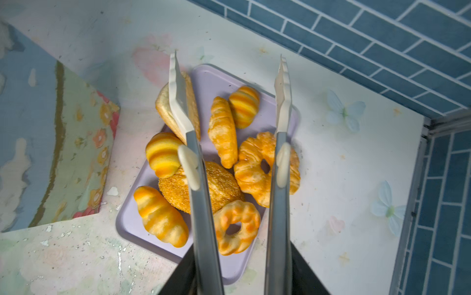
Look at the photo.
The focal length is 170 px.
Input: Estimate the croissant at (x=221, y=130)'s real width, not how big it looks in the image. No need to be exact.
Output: 2 inches
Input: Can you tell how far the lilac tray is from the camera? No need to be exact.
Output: 16 inches
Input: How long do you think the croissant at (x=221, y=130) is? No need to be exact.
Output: 5 inches
